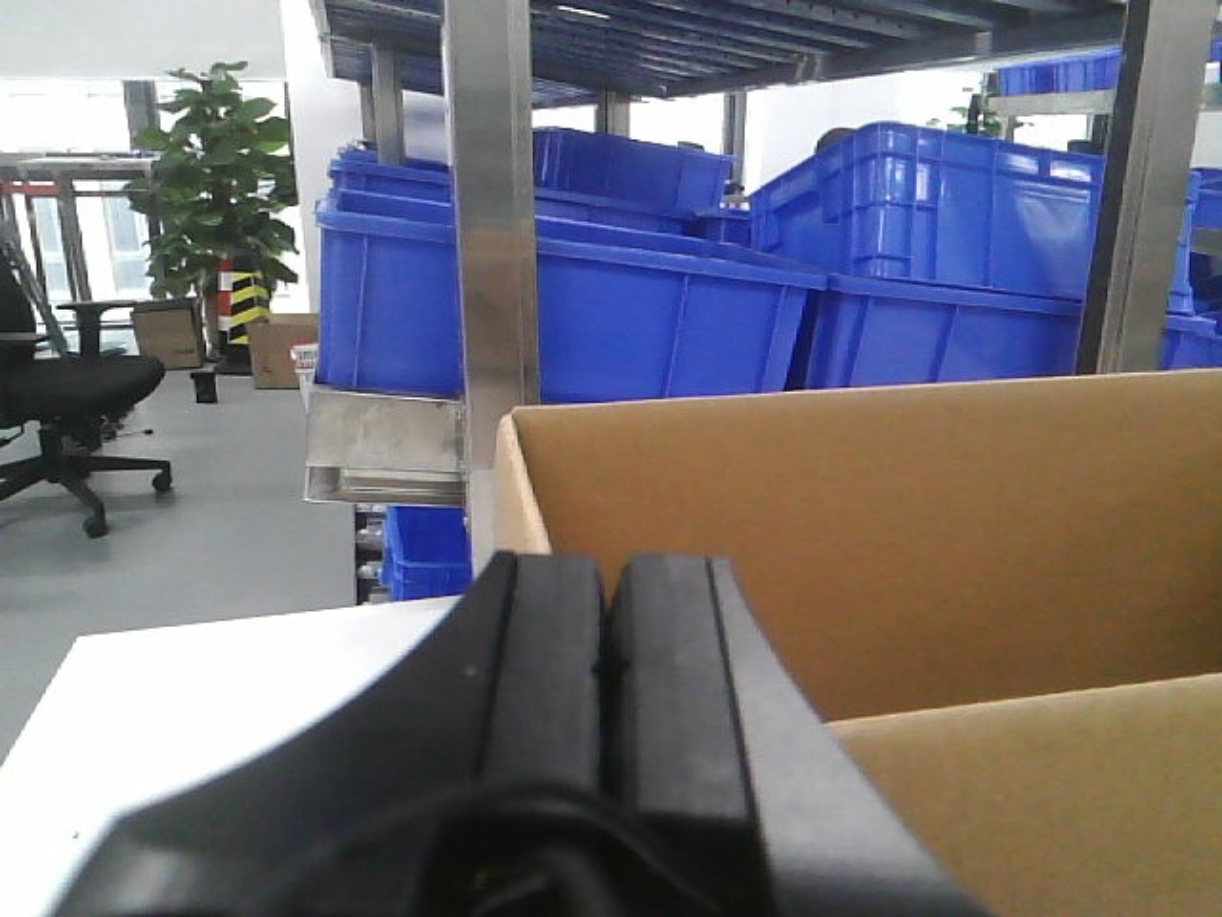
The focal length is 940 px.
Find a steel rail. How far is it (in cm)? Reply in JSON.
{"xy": [384, 447], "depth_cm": 84.0}
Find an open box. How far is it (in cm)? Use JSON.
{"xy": [917, 535], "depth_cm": 51.6}
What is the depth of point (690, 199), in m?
1.422
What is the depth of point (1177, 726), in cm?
22.8
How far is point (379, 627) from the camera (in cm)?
77.9
